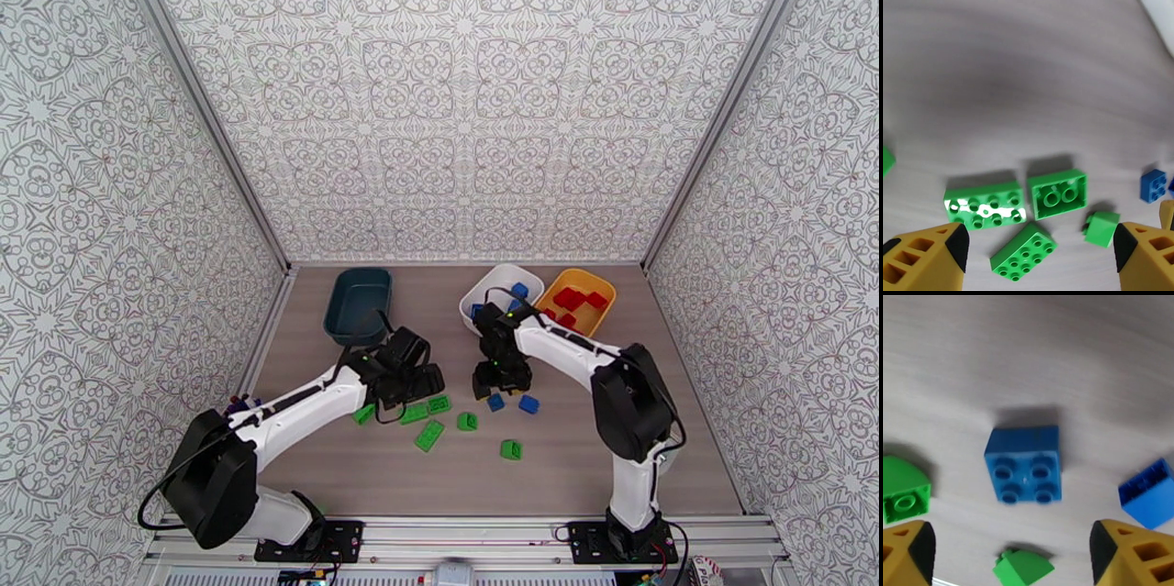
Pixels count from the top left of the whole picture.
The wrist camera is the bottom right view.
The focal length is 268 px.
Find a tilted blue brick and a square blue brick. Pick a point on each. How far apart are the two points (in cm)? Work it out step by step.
Tilted blue brick: at (1154, 494), depth ≈ 11.4 cm
Square blue brick: at (1024, 464), depth ≈ 10.9 cm
Difference in the image plane ≈ 6.9 cm
Depth difference = 11.4 - 10.9 = 0.5 cm
Total distance = sqrt(difference in the image plane^2 + depth difference^2) = sqrt(6.9^2 + 0.5^2) = 6.9 cm
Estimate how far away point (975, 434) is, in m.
0.129
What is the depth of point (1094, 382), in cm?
10.7
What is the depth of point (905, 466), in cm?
14.3
